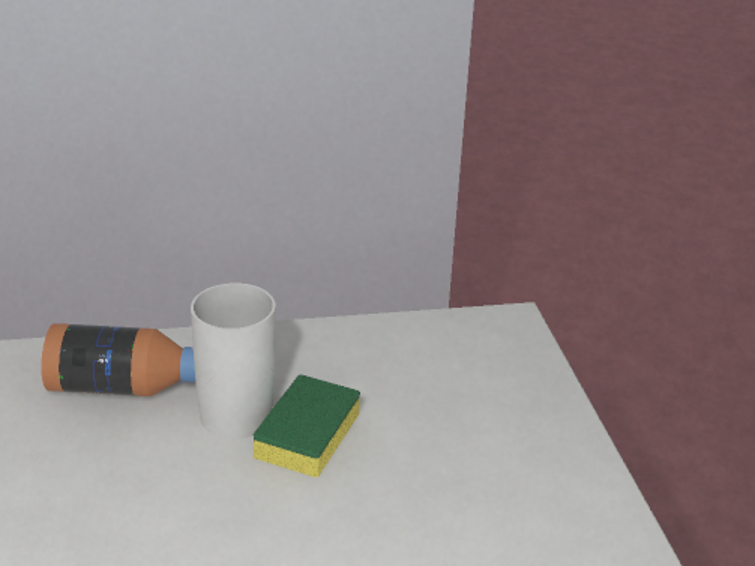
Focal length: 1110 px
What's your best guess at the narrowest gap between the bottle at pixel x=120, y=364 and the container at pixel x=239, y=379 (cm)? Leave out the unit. 0.6
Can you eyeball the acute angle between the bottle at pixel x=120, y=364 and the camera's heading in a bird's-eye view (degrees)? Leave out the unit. 89
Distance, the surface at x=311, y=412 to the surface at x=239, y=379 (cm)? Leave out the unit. 6.9
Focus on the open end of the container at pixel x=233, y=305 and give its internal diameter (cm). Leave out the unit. 6.3
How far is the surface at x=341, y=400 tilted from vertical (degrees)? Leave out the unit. 89
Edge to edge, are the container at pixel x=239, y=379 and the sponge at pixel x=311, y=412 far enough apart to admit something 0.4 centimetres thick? yep
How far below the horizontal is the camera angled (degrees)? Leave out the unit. 32
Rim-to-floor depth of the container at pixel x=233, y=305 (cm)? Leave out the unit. 10.6
